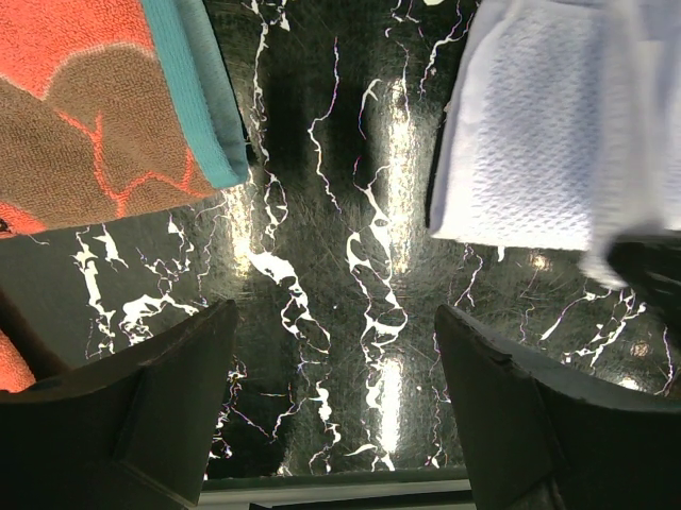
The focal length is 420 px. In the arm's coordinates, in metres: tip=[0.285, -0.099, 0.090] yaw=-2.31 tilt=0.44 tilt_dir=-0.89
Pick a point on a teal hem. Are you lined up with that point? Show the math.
Teal hem: at (185, 43)
Going straight down, the gripper lands at: (327, 232)
Offset right in the image: about -0.057 m
Offset up in the image: about 0.089 m
Image right, in the arm's axes = (cos(yaw), sin(yaw)) = (cos(-2.31), sin(-2.31)) = (-0.674, -0.739)
Image up, in the arm's axes = (-sin(yaw), cos(yaw)) = (0.739, -0.674)
Move = offset right * image right + offset up * image up = -0.057 * (-0.674, -0.739) + 0.089 * (0.739, -0.674) = (0.104, -0.018) m
Goal = tip + move = (0.285, -0.099) + (0.104, -0.018) = (0.389, -0.117) m
Length of the move = sqrt(0.104^2 + (-0.018)^2) = 0.106 m
Lined up (within 0.02 m)? 0.106 >= 0.02, so no
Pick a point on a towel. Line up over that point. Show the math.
Towel: at (121, 121)
Going straight down, the gripper lands at: (327, 232)
Offset right in the image: about -0.086 m
Offset up in the image: about 0.059 m
Image right, in the arm's axes = (cos(yaw), sin(yaw)) = (cos(-2.31), sin(-2.31)) = (-0.674, -0.739)
Image up, in the arm's axes = (-sin(yaw), cos(yaw)) = (0.739, -0.674)
Move = offset right * image right + offset up * image up = -0.086 * (-0.674, -0.739) + 0.059 * (0.739, -0.674) = (0.102, 0.024) m
Goal = tip + move = (0.285, -0.099) + (0.102, 0.024) = (0.387, -0.075) m
Length of the move = sqrt(0.102^2 + 0.024^2) = 0.105 m
Already lined up (within 0.02 m)? 0.105 >= 0.02, so no
